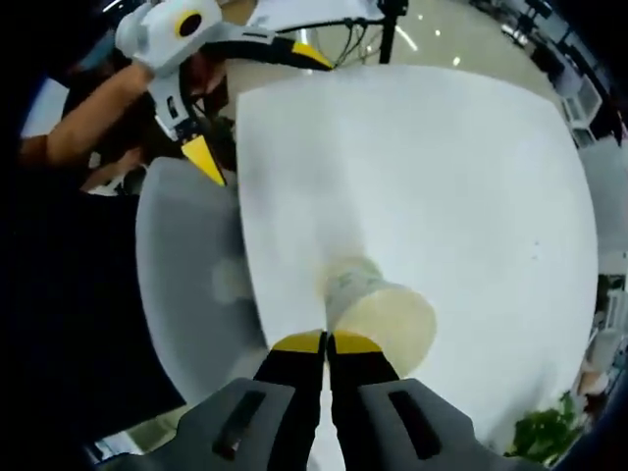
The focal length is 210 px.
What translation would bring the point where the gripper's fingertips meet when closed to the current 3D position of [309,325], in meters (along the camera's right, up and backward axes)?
(-0.035, -0.086, -0.193)

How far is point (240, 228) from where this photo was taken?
389 mm

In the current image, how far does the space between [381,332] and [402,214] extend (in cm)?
25.8

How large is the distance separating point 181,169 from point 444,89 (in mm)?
563

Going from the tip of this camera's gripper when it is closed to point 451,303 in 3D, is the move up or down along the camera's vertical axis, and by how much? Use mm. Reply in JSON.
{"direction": "down", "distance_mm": 58}

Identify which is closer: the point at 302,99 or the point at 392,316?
the point at 392,316

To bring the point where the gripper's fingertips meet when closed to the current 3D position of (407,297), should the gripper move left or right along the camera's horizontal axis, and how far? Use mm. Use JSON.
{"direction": "right", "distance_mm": 34}

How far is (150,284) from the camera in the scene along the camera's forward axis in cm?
21.5

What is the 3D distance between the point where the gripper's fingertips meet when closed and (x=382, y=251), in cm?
21.1

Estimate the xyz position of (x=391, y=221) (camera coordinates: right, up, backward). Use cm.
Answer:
(10.8, 2.8, -32.2)

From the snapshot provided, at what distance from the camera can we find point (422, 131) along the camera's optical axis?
12.88 inches

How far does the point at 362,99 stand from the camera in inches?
13.46

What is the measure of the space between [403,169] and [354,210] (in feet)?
0.378

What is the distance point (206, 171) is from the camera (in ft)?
0.454

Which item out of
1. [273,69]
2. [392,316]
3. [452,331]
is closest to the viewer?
[392,316]

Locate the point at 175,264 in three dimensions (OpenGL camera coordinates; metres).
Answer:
(-0.229, -0.039, -0.260)

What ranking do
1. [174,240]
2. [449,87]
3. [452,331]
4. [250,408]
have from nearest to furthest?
[250,408] → [174,240] → [452,331] → [449,87]

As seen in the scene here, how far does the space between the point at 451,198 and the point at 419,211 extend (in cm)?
7.3

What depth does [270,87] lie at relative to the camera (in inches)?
14.29

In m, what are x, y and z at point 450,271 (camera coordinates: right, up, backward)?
(0.217, -0.056, -0.307)

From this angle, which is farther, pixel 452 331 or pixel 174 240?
pixel 452 331

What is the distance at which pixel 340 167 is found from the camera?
0.335m

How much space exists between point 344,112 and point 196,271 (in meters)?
0.390

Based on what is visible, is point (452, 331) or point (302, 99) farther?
point (302, 99)

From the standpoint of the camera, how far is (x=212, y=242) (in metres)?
0.334

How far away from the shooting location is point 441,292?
30.6cm

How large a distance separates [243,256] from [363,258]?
236 mm
